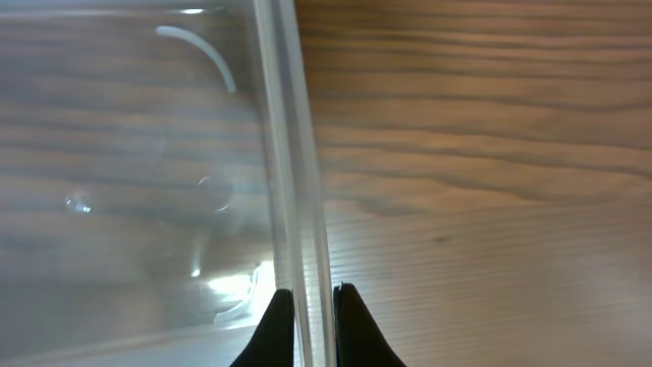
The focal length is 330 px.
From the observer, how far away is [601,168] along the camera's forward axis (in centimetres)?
19.8

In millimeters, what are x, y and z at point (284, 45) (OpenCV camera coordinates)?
(-20, -62, 149)

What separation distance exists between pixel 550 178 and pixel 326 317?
0.506ft

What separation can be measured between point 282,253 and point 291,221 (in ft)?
0.061

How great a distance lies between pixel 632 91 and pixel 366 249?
0.176 meters

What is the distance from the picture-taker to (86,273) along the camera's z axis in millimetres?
162

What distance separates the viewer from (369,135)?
167 mm

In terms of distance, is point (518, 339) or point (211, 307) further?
point (518, 339)

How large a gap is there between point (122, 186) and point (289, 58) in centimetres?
9.8

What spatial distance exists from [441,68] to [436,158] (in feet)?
0.149

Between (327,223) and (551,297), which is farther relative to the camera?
(551,297)

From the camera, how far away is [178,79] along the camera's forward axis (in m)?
0.145

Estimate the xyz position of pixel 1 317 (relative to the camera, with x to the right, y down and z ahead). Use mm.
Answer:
(-160, 65, 161)

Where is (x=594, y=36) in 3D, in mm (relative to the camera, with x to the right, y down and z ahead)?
(141, -78, 173)

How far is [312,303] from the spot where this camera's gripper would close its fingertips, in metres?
0.097

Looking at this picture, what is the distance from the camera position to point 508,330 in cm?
22.2

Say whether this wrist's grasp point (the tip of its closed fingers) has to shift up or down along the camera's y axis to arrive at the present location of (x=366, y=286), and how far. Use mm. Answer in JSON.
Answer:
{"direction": "down", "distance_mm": 26}

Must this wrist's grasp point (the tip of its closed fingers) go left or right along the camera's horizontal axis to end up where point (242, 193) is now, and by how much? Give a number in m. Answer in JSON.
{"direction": "left", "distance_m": 0.042}

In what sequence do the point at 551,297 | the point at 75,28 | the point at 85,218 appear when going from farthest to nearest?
the point at 551,297
the point at 85,218
the point at 75,28

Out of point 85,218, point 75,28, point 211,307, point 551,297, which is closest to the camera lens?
point 75,28

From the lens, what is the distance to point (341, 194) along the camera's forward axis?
0.173 meters

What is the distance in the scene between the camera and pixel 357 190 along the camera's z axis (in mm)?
174

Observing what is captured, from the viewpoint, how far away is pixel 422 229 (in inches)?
7.39

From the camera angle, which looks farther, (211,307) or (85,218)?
(211,307)

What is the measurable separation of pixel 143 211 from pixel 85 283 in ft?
0.161

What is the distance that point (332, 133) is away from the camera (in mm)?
163

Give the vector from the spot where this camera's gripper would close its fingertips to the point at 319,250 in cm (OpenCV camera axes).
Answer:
(-0.4, 0.2, 8.4)
